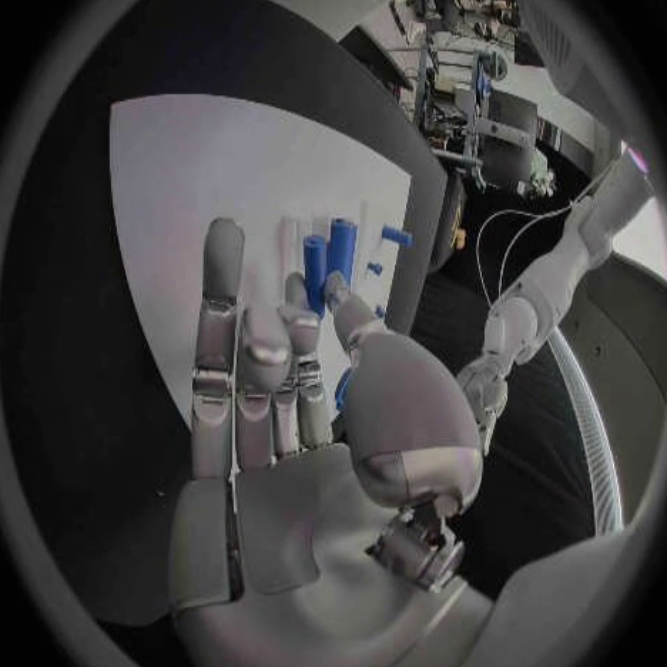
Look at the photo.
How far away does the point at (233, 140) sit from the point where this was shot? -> 3.3 in
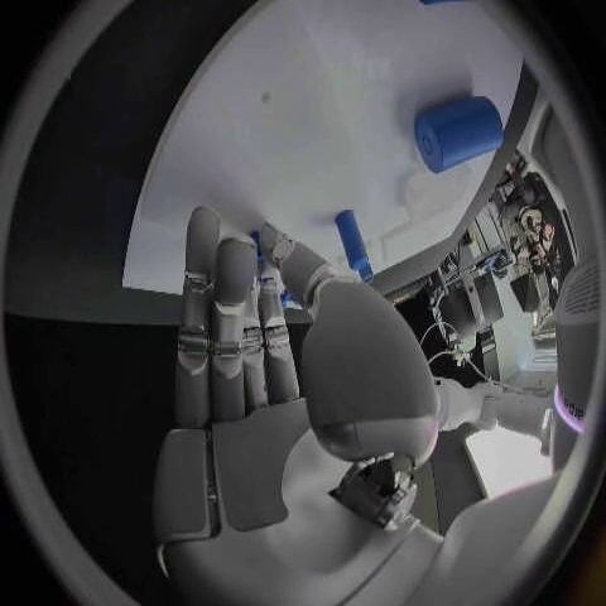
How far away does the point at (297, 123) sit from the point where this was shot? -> 2.7 in
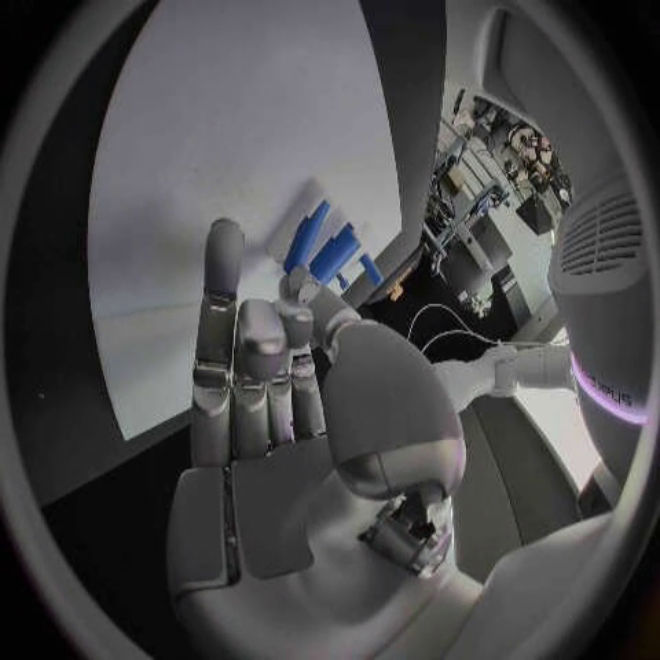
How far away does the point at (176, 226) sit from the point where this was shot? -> 2.7 in
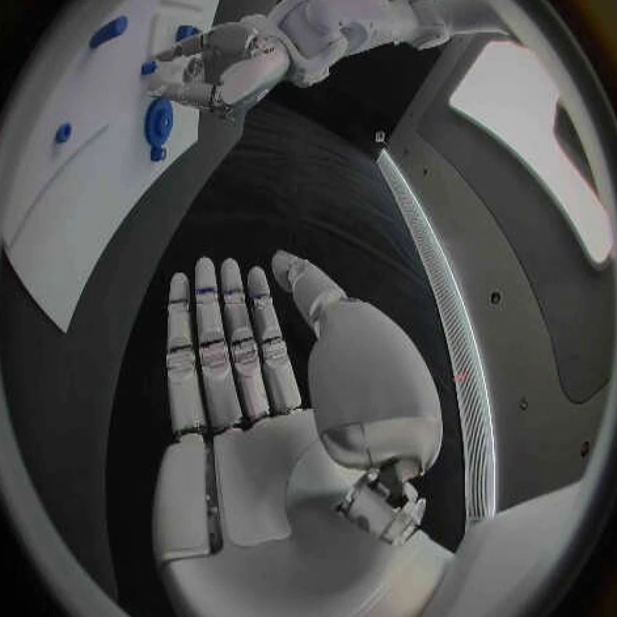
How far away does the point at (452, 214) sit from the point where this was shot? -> 57.9 in
